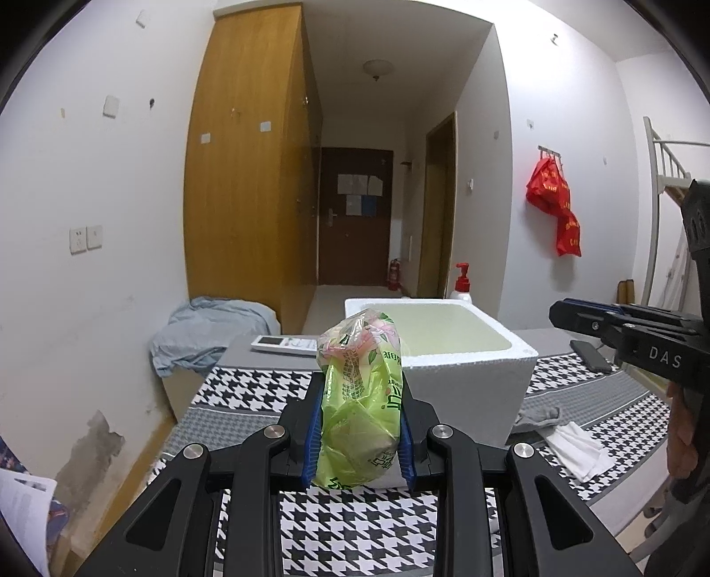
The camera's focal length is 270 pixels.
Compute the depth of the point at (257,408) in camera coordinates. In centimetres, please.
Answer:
Approx. 37.0 cm
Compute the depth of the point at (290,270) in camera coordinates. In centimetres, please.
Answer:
Approx. 181.9 cm
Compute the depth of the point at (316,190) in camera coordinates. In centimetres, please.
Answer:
Approx. 335.3 cm
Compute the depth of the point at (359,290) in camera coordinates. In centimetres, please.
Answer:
Approx. 387.0 cm
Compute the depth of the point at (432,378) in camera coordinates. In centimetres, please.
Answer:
Approx. 20.2 cm
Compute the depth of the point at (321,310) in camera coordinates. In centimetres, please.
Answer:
Approx. 306.0 cm
